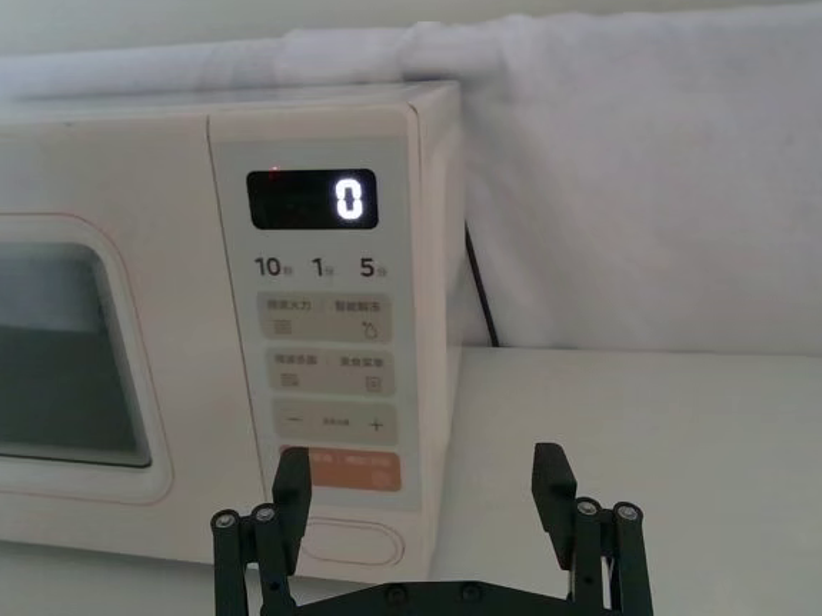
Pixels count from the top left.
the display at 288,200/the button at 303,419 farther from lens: The button
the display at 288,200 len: 5.1 centimetres
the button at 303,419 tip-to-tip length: 5.8 centimetres
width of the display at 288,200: 2.3 centimetres
